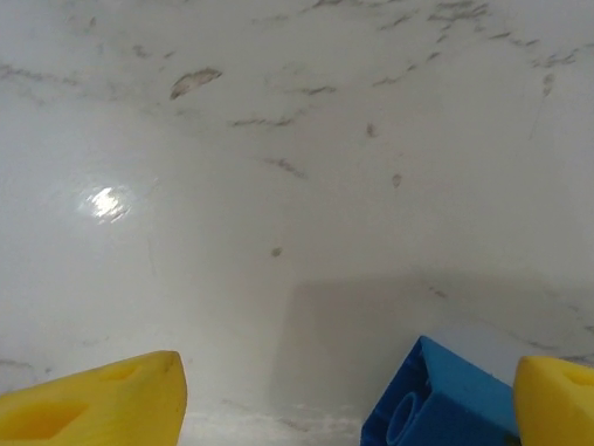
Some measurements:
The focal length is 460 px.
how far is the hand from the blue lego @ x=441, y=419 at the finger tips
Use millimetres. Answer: About 21 millimeters
